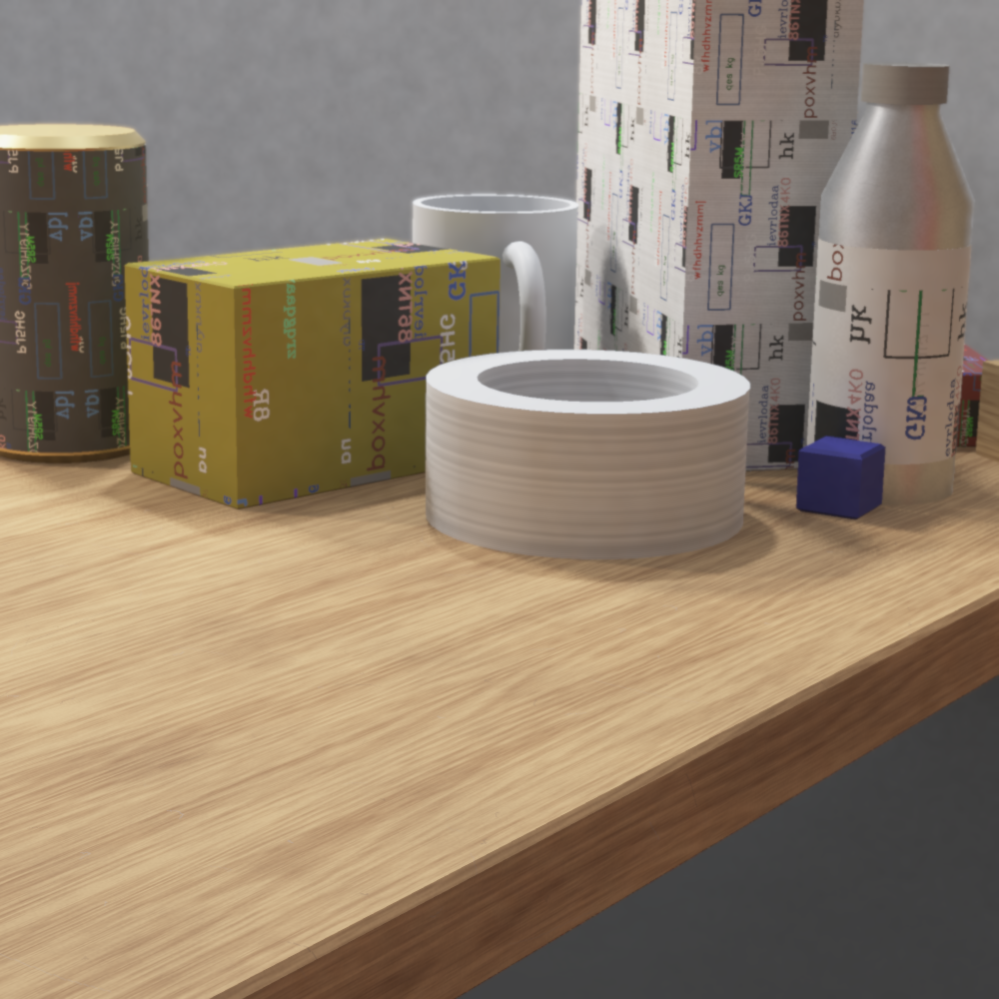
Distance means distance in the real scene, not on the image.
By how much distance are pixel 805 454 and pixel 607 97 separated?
0.696ft

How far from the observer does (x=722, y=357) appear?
2.480 ft

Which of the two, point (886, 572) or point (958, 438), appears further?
point (958, 438)

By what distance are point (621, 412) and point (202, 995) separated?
31.0 centimetres

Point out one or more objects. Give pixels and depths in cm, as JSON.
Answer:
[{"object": "block", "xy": [840, 478], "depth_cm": 70.2}, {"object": "can", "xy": [67, 288], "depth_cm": 74.5}]

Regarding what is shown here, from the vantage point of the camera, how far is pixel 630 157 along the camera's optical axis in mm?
811

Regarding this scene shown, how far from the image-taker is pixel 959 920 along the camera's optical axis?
1.911m

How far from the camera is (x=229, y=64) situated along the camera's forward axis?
14.898ft

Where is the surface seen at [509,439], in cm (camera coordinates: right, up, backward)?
(0.3, 1.9, -64.8)

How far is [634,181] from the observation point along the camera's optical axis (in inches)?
31.75

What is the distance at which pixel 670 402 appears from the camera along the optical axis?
65.8 cm

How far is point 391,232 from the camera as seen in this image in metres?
4.539

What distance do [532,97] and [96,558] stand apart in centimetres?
385.0

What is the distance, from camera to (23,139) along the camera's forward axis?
73.3 cm

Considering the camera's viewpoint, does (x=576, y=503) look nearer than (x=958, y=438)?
Yes

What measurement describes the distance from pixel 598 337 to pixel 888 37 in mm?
3494

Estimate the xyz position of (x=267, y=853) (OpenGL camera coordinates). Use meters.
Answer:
(-0.049, -0.075, -0.431)

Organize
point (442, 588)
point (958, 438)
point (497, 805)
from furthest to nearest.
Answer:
1. point (958, 438)
2. point (442, 588)
3. point (497, 805)
